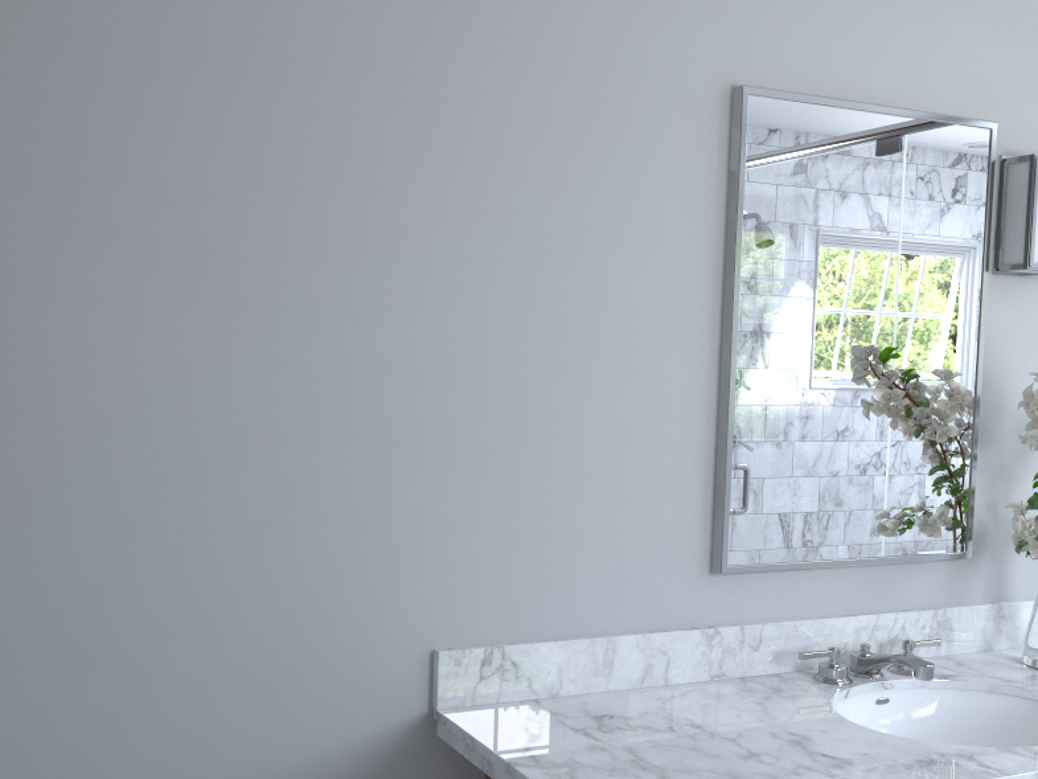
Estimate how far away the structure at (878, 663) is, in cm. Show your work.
Endpoints: (805, 651), (928, 646)
Physical size ≈ 26.0 cm
Size in pixels = sqrt((928 - 805)^2 + (651 - 646)^2) = 123 px
Focal length ≈ 1170 px
Depth = focal length * physical size / size in pixels = 1170 * 26.0 / 123 = 247.3 cm
